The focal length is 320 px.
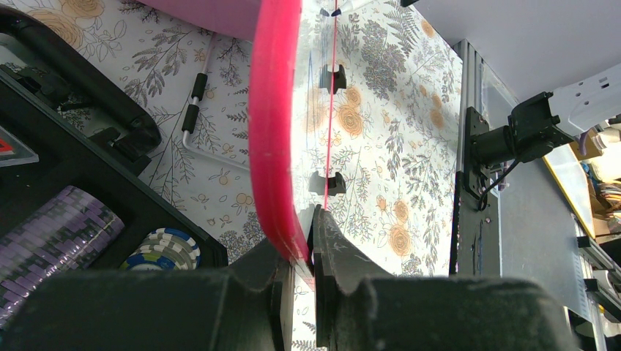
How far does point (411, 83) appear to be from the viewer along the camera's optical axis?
0.540 meters

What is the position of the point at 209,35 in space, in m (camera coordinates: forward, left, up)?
(0.326, 0.107, 0.150)

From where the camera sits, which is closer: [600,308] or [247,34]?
[247,34]

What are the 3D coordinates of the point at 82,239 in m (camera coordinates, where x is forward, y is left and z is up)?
(0.167, 0.123, -0.032)

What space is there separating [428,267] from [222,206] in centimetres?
29.8

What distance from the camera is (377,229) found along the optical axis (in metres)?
0.393

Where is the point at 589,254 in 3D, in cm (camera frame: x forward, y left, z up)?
(80.6, -71.9, -19.5)

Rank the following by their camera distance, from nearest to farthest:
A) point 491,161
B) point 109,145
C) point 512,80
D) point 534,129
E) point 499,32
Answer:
1. point 109,145
2. point 534,129
3. point 491,161
4. point 499,32
5. point 512,80

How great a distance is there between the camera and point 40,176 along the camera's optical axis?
0.180 meters

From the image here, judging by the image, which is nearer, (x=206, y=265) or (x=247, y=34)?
(x=206, y=265)

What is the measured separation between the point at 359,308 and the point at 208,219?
26.1 cm

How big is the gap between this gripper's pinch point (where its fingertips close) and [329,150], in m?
0.237

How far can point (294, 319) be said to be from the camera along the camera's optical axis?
0.093m

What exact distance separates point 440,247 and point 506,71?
23.13 inches

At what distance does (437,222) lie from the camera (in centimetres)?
47.0

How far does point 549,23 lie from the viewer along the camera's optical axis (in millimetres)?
675

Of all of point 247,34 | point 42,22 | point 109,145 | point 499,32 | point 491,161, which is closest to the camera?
point 109,145

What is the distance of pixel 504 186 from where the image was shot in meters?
0.628

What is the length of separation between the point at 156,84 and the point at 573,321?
858mm

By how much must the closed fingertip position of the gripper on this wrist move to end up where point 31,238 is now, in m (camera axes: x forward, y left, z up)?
(0.005, 0.137, -0.011)

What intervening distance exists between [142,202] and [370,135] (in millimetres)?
312

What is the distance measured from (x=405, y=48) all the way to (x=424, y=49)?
0.226 feet

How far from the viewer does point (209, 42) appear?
32.4 cm

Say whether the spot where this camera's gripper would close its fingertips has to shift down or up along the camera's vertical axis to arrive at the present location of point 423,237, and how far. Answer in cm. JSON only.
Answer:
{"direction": "down", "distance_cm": 6.4}

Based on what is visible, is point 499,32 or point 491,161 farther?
point 499,32

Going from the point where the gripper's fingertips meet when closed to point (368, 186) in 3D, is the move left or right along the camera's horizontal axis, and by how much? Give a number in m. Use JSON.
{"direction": "right", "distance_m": 0.075}

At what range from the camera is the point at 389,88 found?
0.497m
